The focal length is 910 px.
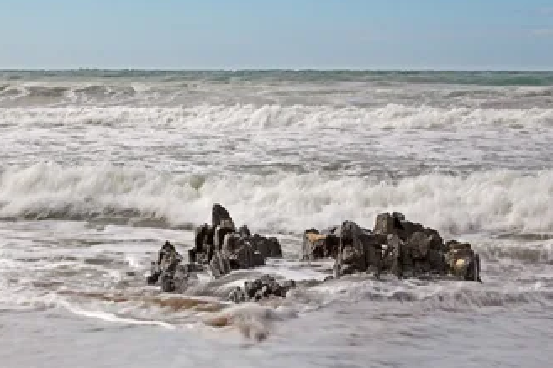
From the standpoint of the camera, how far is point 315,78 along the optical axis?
44223 mm

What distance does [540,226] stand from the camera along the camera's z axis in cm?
878

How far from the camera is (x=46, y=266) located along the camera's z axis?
21.9 ft

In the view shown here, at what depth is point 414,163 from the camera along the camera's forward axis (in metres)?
12.6

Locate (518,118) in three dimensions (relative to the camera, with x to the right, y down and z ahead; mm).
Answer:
(5254, -1426, 20156)

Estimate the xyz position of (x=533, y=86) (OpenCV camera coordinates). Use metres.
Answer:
(10.12, -3.85, 36.60)

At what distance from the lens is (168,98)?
29.6 m

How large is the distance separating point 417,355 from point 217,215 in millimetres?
2759

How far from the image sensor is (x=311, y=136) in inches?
666

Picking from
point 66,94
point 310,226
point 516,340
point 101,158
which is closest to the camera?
point 516,340

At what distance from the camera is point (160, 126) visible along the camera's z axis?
19857 mm

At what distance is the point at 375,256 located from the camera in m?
6.37

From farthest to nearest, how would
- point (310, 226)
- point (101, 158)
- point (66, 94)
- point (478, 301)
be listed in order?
point (66, 94), point (101, 158), point (310, 226), point (478, 301)

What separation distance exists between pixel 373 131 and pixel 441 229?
944 centimetres

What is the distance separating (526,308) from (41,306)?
2.94 meters

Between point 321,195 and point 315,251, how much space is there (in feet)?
8.86

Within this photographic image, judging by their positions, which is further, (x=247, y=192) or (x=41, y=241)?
(x=247, y=192)

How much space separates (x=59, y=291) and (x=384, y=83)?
33.2 m

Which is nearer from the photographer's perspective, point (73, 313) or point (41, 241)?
point (73, 313)

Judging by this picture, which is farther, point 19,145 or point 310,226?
point 19,145

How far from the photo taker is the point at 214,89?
108ft

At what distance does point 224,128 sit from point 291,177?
29.3 feet

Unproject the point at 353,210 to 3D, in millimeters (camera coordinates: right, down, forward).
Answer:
(786, 275, 9341)
